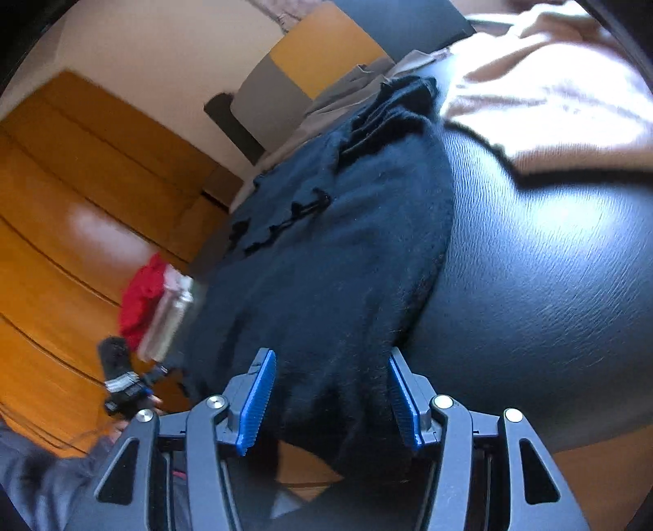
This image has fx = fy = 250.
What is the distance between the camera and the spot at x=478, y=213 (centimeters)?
12.2 cm
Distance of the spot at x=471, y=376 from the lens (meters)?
0.088 m
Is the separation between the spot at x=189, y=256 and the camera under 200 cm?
yes
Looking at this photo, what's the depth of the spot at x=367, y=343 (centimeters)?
12.2 cm
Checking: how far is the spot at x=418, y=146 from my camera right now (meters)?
0.180 m
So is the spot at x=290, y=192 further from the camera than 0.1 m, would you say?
yes
